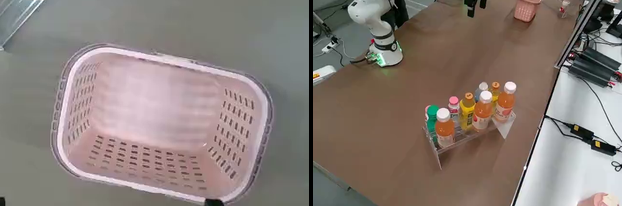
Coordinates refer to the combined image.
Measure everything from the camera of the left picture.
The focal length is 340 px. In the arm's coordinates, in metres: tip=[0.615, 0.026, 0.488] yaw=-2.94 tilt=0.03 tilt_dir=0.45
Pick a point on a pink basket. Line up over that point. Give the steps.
Pink basket: at (158, 59)
Going straight down, the gripper lands at: (131, 87)
Gap right in the image ≈ 0.042 m
Gap up in the image ≈ 0.056 m
Image right, in the arm's axes = (cos(yaw), sin(yaw)) = (cos(-2.94), sin(-2.94)) = (-0.980, -0.200)
Image up, in the arm's axes = (-sin(yaw), cos(yaw)) = (0.200, -0.980)
Move = gap right × image right + gap up × image up = 0.042 × (-0.980, -0.200) + 0.056 × (0.200, -0.980) = (-0.030, -0.063) m
Goal = tip + move = (0.615, 0.026) + (-0.030, -0.063) = (0.585, -0.037) m
Length of the move = √((-0.030)² + (-0.063)²) = 0.070 m
Lined up before the move (within 0.02 m)? 0.070 ≥ 0.02, so no
